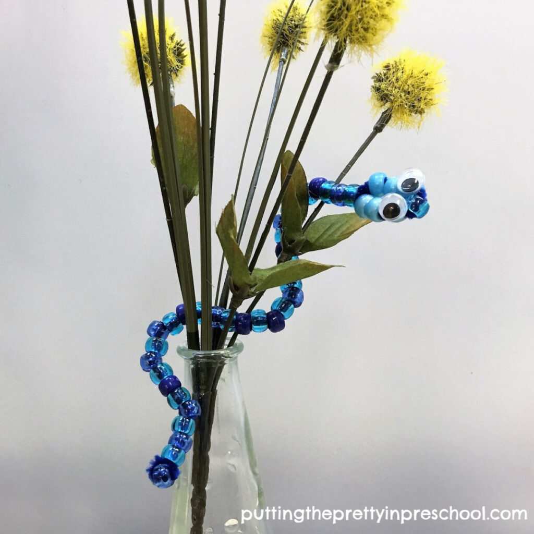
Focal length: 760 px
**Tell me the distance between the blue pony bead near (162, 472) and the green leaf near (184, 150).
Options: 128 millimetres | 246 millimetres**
128 millimetres

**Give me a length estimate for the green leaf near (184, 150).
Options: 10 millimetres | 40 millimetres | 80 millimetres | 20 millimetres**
40 millimetres

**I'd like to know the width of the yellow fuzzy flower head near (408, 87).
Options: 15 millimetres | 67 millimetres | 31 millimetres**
31 millimetres

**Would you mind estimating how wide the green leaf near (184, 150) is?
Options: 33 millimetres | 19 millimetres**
19 millimetres

